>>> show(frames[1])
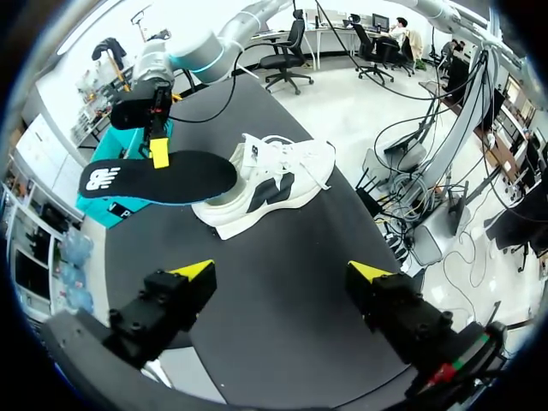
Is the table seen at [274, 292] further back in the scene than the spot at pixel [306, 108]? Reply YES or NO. NO
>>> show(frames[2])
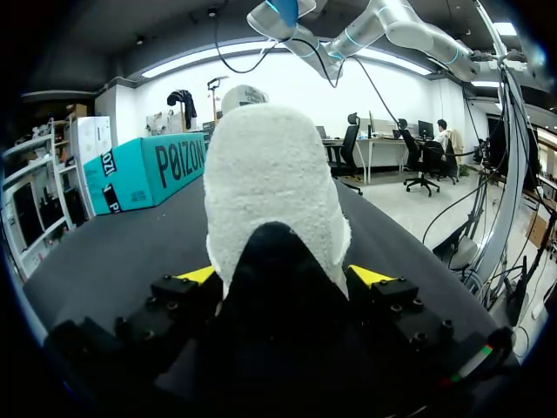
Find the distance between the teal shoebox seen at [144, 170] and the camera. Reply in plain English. It's roughly 11.9 in from the lens.
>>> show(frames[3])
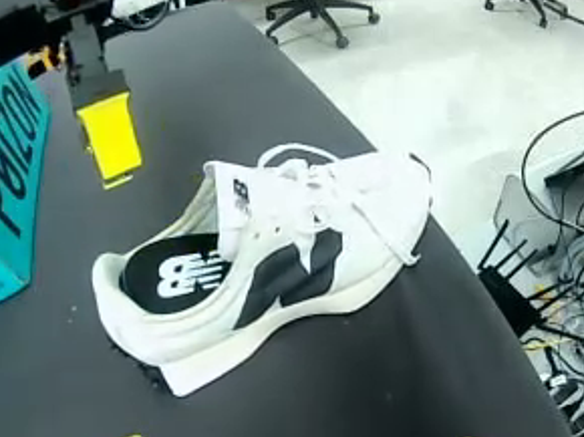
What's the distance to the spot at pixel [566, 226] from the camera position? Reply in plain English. 33.7 in, roughly.
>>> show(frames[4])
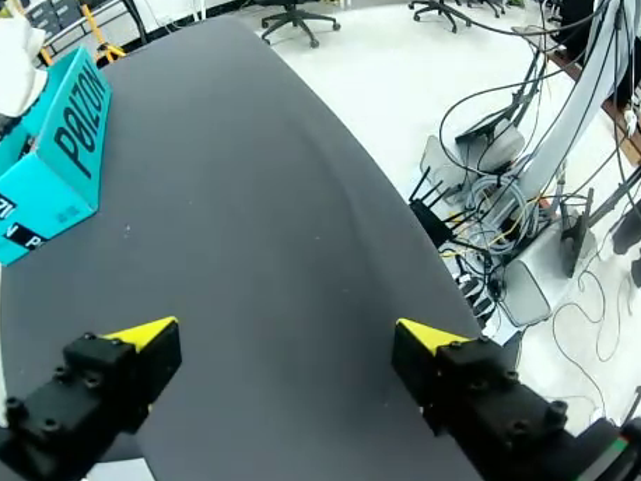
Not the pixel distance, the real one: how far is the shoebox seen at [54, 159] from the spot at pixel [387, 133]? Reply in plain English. ~56.5 in
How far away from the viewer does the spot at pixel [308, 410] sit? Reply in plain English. Around 10.2 in.
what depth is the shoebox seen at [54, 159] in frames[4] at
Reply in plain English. Maybe 10.4 in.
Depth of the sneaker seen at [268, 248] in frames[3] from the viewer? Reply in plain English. 11.0 in.
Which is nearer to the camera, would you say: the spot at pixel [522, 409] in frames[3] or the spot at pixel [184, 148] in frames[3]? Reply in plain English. The spot at pixel [522, 409] in frames[3] is closer.
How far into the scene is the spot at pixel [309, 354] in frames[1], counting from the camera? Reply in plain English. Around 8.2 in.
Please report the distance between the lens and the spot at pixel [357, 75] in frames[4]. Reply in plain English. I'd estimate 65.7 in.
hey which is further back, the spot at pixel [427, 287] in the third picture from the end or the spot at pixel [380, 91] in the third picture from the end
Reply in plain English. The spot at pixel [380, 91] in the third picture from the end is more distant.
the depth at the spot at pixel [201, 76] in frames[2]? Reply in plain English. Somewhere near 99.9 in.
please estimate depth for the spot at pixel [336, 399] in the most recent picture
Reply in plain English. 10.4 in, roughly.
